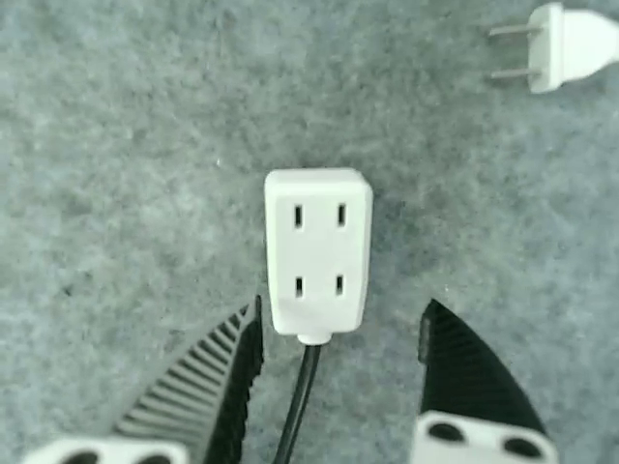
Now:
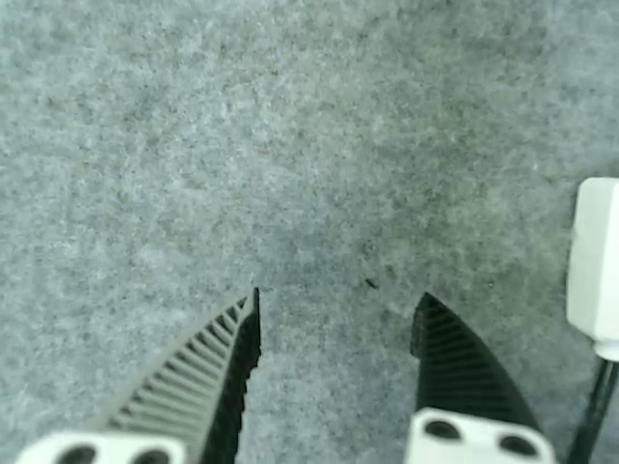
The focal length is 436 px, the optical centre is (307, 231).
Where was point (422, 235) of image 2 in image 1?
[115, 239]
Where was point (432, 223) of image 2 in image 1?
[124, 226]
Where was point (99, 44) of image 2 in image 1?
out of view
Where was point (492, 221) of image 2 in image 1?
[188, 220]
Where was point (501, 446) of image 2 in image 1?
on the gripper
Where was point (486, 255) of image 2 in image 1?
[186, 253]
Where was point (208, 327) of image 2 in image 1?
on the gripper
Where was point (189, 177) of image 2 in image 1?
out of view
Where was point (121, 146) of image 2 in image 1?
out of view
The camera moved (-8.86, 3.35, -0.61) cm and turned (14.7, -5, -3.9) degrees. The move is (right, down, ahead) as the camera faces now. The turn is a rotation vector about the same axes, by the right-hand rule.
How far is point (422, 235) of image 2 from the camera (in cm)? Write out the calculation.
Same point in image 1: (115, 239)
Lens distortion: small
Corrected for the turn = (115, 239) rotated by (-14.7, 5, 3.9) degrees = (149, 340)
Shift in x = 149 − 422 = -273 px
Pixels from centre = 149 − 307 = -158 px
Depth = (focal length × move right − pixels from centre × move ahead) / shift = (436 × (-8.86) − (-158) × (-0.61)) / (-273) = (-3862.96 − 96.38) / (-273) = -3959.34 / (-273) = 14.5 cm
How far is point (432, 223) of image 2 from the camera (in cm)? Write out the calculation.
Same point in image 1: (124, 226)
Lens distortion: small
Corrected for the turn = (124, 226) rotated by (-14.7, 5, 3.9) degrees = (160, 327)
Shift in x = 160 − 432 = -272 px
Pixels from centre = 160 − 307 = -147 px
Depth = (focal length × move right − pixels from centre × move ahead) / shift = (436 × (-8.86) − (-147) × (-0.61)) / (-272) = (-3862.96 − 89.67) / (-272) = -3952.63 / (-272) = 14.5 cm
